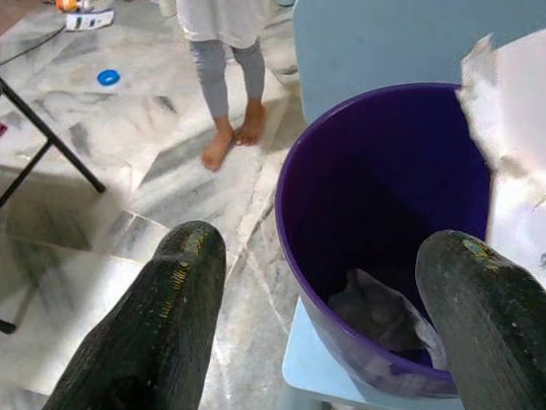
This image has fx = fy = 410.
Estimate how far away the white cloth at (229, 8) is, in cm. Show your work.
True size ≈ 19.8 cm
Opposite edges: (178, 8), (267, 8)
Size in pixels = 267 − 178 = 89 px
Distance = focal length × true size ÷ size in pixels = 410 × 19.8 ÷ 89 = 91.2 cm
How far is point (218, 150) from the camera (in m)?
1.144
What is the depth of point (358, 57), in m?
0.479
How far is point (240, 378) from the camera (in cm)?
81.3
